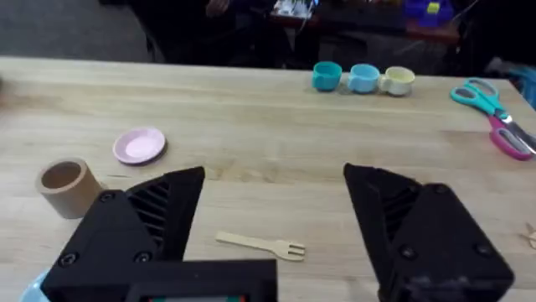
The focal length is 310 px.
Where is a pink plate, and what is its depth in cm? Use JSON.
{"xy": [139, 145], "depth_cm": 49.4}
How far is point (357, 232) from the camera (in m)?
0.405
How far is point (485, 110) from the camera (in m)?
0.579
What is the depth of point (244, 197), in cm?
43.8
